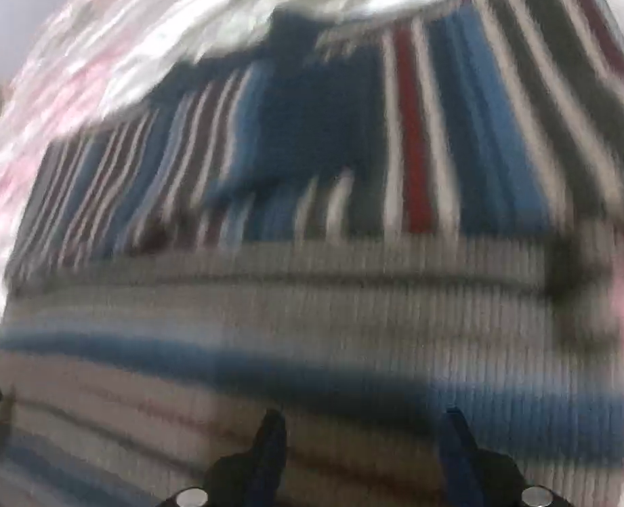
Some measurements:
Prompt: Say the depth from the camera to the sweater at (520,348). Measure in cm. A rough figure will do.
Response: 13cm

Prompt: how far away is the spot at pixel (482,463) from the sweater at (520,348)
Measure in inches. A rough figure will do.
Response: 2in

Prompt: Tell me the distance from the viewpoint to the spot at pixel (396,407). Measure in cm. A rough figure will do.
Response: 15cm

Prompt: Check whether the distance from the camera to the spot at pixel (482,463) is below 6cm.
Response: no

